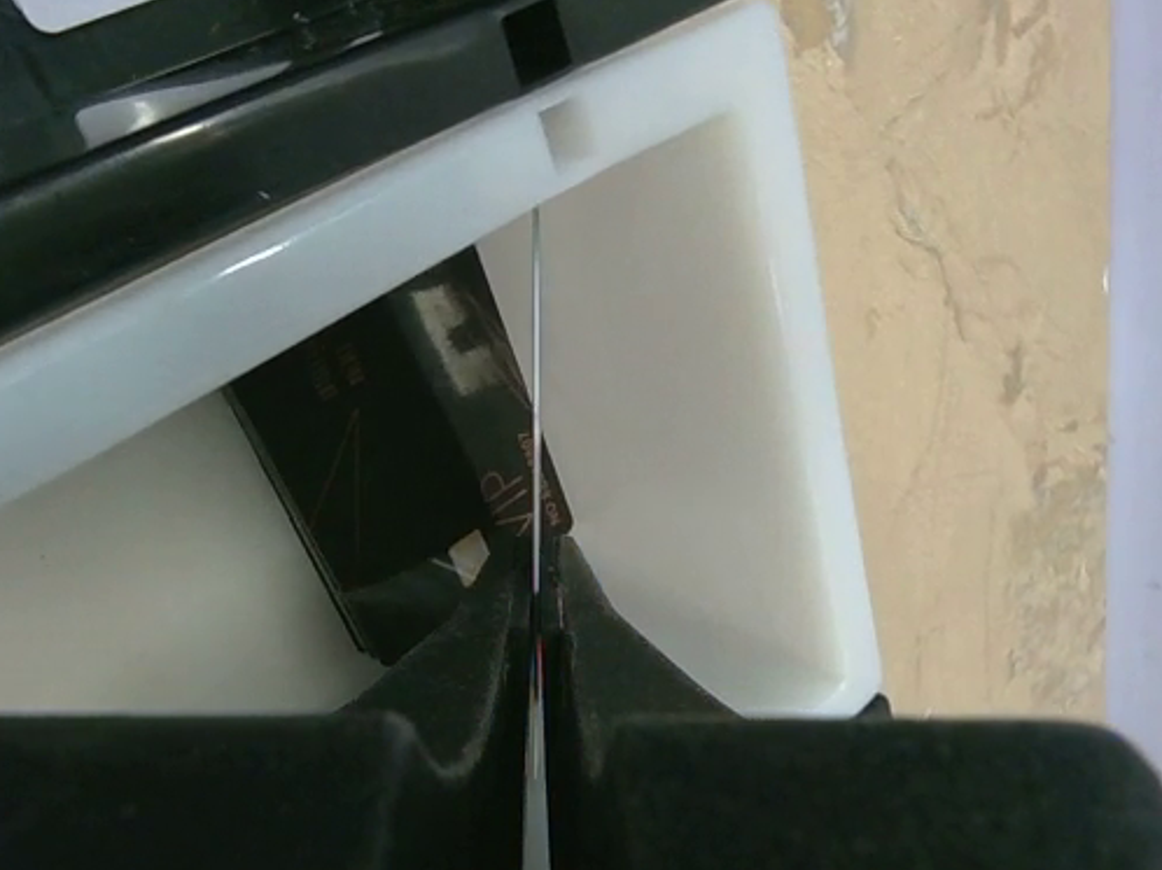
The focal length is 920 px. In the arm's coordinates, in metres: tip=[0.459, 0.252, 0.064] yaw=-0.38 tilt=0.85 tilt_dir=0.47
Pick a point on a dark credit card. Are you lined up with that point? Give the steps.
Dark credit card: at (390, 425)
Going straight down, the gripper lands at: (415, 490)
Error right in the image ≈ -0.005 m
Error up in the image ≈ 0.014 m
Image right, in the arm's axes = (cos(yaw), sin(yaw)) = (cos(-0.38), sin(-0.38)) = (0.929, -0.371)
Image up, in the arm's axes = (-sin(yaw), cos(yaw)) = (0.371, 0.929)
Move = error right × image right + error up × image up = -0.005 × (0.929, -0.371) + 0.014 × (0.371, 0.929) = (0.001, 0.015) m
Goal = tip + move = (0.459, 0.252) + (0.001, 0.015) = (0.460, 0.267) m
Distance to move = √(0.001² + 0.015²) = 0.015 m
Lined up (within 0.02 m)? 0.015 < 0.02, so yes
